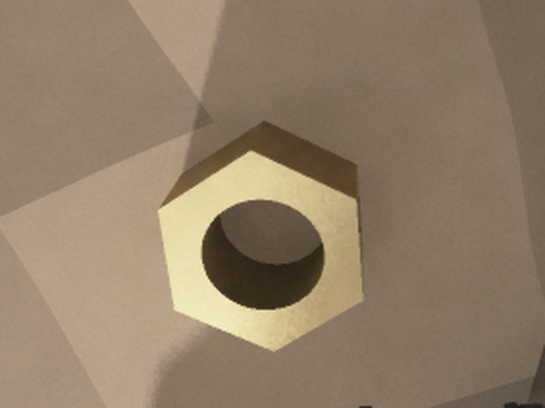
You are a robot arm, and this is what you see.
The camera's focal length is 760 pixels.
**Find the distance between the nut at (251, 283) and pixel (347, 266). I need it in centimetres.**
2.5 centimeters.

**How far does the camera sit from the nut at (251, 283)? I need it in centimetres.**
16.7 centimeters.

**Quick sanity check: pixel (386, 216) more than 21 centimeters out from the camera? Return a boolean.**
False

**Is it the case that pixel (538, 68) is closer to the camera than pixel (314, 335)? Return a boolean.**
True

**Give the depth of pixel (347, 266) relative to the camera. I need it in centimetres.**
15.2 centimeters.

